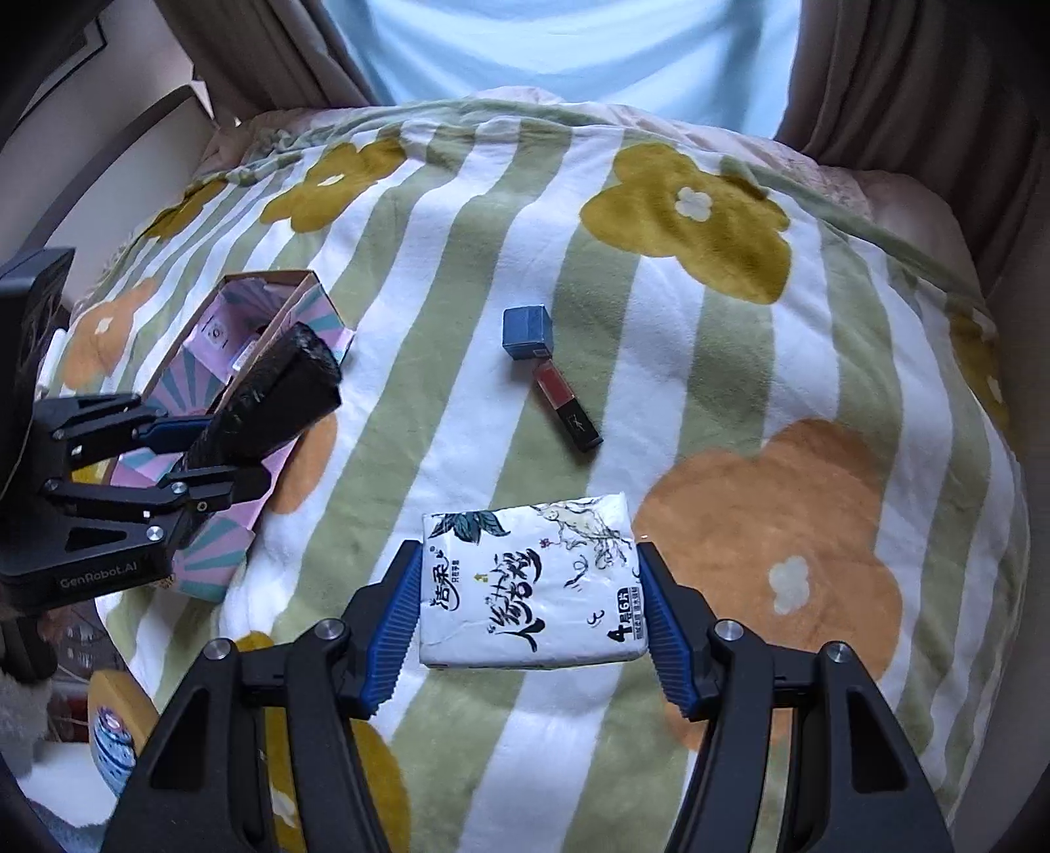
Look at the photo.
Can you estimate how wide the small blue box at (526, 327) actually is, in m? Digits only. 0.042
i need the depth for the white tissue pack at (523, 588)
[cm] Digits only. 9.7
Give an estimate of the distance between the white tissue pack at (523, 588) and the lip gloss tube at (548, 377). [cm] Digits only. 25.7
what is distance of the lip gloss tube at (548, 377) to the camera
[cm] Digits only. 33.5
